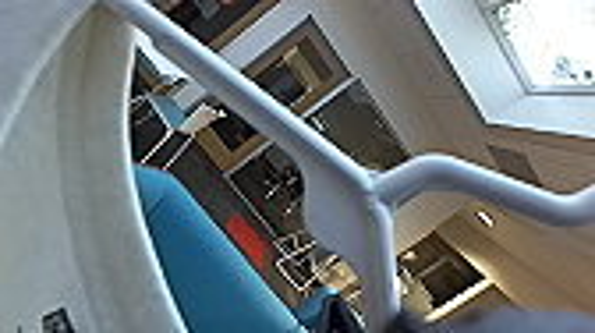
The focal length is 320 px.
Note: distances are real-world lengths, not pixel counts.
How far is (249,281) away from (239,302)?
0.266 ft

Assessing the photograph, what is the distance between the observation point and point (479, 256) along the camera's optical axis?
4322mm

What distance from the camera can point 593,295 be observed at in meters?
3.21

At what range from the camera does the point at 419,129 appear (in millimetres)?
4161

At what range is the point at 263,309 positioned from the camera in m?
1.17

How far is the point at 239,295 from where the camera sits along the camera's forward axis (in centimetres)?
114.0

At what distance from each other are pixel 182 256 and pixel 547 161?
10.035 ft

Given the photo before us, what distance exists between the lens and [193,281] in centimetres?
111.6

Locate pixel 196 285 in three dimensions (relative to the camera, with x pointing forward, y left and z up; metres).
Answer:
(1.119, 0.342, -0.388)

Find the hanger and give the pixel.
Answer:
[355,189]

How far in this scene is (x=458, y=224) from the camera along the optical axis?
176.96 inches

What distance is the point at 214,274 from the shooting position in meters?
1.12

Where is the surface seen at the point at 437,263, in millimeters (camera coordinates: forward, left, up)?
(4432, -2016, -1241)
